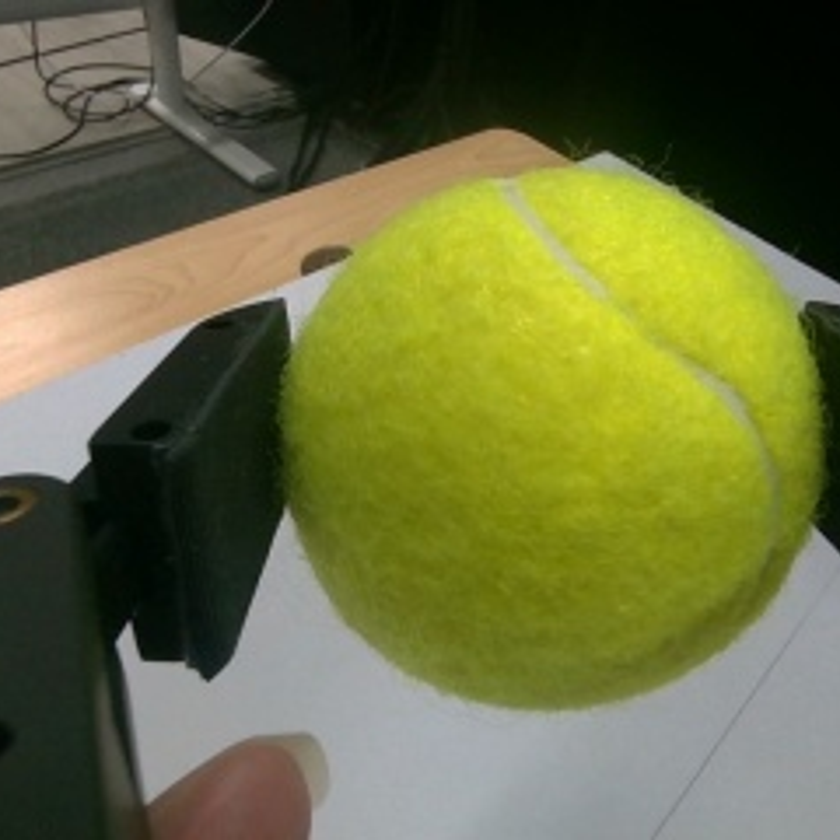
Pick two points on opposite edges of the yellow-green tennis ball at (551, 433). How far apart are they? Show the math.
True size ≈ 5.3 cm
Endpoints: (526, 175), (579, 705)
Size in the image = √((579 − 526)² + (705 − 175)²) = 533 px
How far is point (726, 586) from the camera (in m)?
0.072
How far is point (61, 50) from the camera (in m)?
2.072
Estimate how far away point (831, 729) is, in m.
0.281
